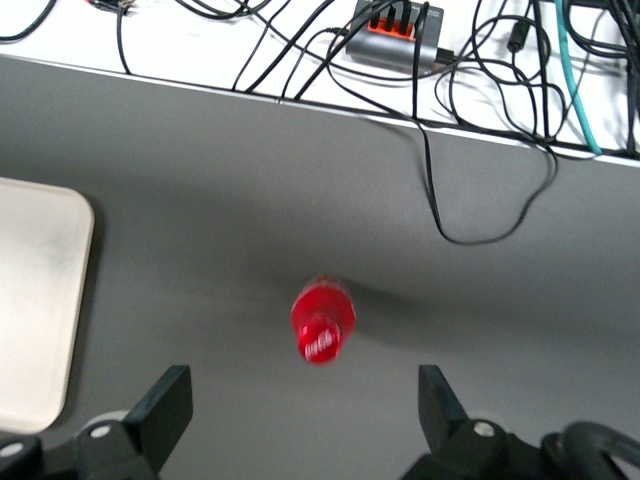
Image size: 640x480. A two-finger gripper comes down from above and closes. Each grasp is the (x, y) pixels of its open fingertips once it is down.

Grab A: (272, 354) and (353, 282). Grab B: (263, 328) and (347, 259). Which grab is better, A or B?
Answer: A

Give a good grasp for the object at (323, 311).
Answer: [[286, 314], [359, 324]]

